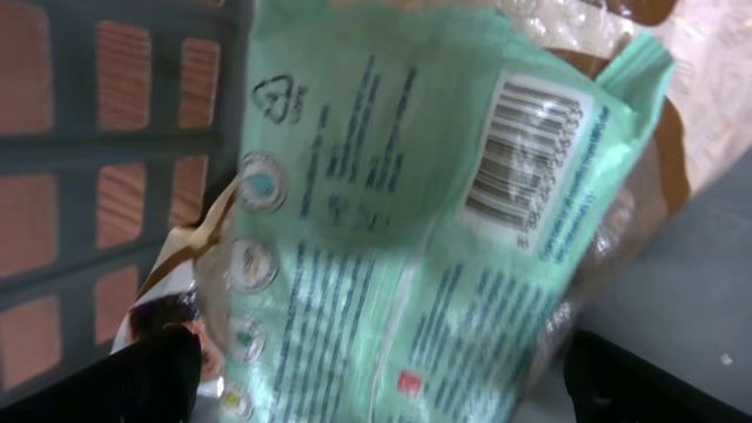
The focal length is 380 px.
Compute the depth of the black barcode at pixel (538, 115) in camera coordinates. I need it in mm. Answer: Approx. 66 mm
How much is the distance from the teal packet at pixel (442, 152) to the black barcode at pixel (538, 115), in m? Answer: Approx. 0.018 m
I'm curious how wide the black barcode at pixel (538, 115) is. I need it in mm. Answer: Approx. 14 mm
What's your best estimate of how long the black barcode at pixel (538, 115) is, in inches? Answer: Approx. 1.0 in
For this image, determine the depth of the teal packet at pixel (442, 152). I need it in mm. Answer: Approx. 71 mm
